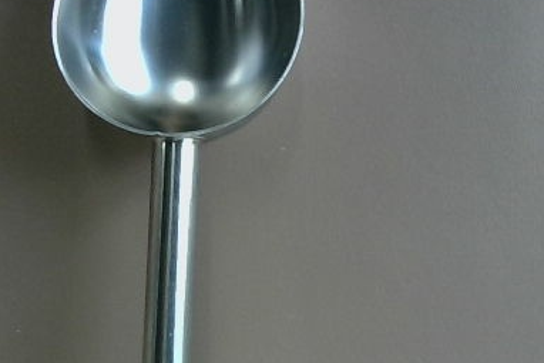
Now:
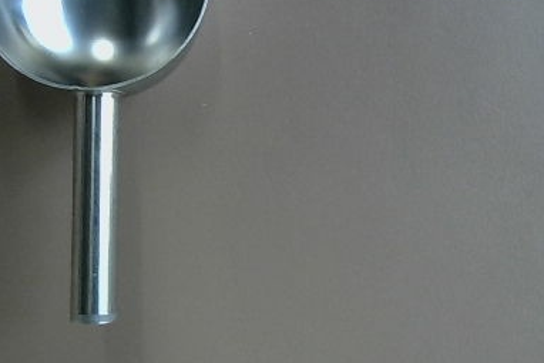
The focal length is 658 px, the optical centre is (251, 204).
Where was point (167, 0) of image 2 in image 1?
[252, 39]
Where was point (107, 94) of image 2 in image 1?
[188, 140]
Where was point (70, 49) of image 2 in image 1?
[149, 90]
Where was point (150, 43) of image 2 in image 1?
[232, 84]
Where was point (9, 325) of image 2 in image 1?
out of view
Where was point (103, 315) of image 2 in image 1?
out of view
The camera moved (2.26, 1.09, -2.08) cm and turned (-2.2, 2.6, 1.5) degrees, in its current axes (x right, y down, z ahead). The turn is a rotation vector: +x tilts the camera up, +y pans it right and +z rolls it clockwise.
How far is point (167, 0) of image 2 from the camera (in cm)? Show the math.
In image 1: (252, 39)
Lens distortion: small
Corrected for the turn = (252, 39) rotated by (2.2, -2.6, -1.5) degrees = (217, 12)
Parallax in x = 217 - 167 = 50 px
Pixels from centre = 217 - 251 = -34 px
Depth = (focal length × move right - pixels from centre × move ahead) / parallax = (658 × 2.26 - (-34) × (-2.08)) / 50 = (1487.08 - 70.72) / 50 = 1416.36 / 50 = 28.3 cm
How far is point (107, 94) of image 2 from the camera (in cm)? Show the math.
In image 1: (188, 140)
Lens distortion: small
Corrected for the turn = (188, 140) rotated by (2.2, -2.6, -1.5) degrees = (155, 116)
Parallax in x = 155 - 107 = 48 px
Pixels from centre = 155 - 251 = -96 px
Depth = (focal length × move right - pixels from centre × move ahead) / parallax = (658 × 2.26 - (-96) × (-2.08)) / 48 = (1487.08 - 199.68) / 48 = 1287.4 / 48 = 26.8 cm
